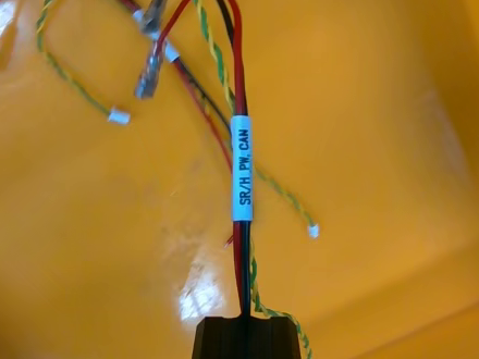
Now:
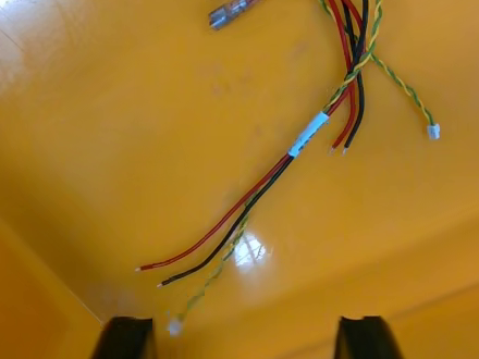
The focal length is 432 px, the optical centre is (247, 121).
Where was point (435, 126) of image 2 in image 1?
[315, 227]
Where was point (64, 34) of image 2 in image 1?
out of view
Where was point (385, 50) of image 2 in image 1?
[267, 166]
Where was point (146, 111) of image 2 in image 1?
[61, 217]
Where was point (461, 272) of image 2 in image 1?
[350, 345]
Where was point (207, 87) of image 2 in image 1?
[115, 197]
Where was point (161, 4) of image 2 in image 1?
[73, 131]
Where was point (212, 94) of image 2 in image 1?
[121, 202]
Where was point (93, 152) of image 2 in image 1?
[13, 252]
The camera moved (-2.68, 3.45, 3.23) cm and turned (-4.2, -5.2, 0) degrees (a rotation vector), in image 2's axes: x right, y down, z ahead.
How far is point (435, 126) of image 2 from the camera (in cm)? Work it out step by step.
Same point in image 1: (315, 227)
Lens distortion: small
Corrected for the turn = (315, 227) rotated by (4.2, 5.2, 0) degrees = (355, 196)
Disparity in x = 355 - 435 = -80 px
Pixels from centre = 355 - 247 = 108 px
Depth = (focal length · move right - pixels from centre · move ahead) / disparity = (432 · (-2.68) - 108 · 3.23) / (-80) = (-1157.76 - 348.84) / (-80) = -1506.6 / (-80) = 18.8 cm
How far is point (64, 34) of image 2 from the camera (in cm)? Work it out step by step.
Same point in image 1: out of view, so can't triangulate
Estimated depth ≈ 16.8 cm
